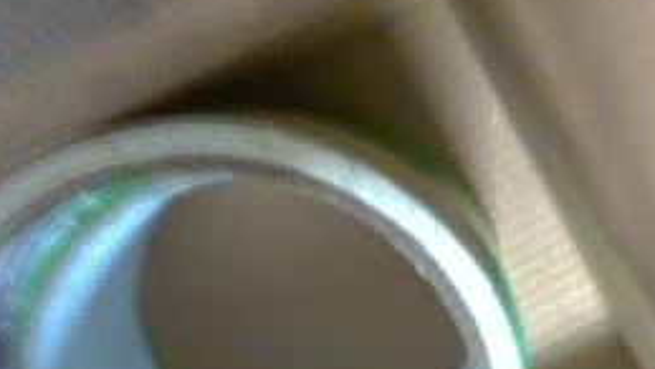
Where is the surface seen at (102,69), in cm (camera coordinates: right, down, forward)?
(-4.9, -2.6, 19.7)

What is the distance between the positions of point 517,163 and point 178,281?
0.273 feet

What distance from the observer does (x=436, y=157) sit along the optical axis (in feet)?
0.63

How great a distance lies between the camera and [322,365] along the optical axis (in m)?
0.20

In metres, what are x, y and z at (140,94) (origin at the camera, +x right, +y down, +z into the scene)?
(-0.041, -0.021, 0.197)

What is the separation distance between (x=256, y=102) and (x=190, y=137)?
0.239 feet

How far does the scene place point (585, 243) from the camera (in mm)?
190

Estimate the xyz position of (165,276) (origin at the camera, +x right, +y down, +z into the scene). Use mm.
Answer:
(-36, 21, 203)

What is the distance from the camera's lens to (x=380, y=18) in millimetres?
188

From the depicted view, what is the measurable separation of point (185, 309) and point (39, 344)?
0.132 feet

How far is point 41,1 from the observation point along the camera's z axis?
0.20m

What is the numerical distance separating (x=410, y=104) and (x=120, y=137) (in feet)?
0.27

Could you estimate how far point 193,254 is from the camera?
20.2 centimetres

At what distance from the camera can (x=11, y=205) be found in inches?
4.98

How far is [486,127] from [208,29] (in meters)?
0.07

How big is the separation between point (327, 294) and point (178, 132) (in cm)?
8.6

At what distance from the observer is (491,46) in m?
0.18

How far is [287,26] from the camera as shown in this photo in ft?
0.63
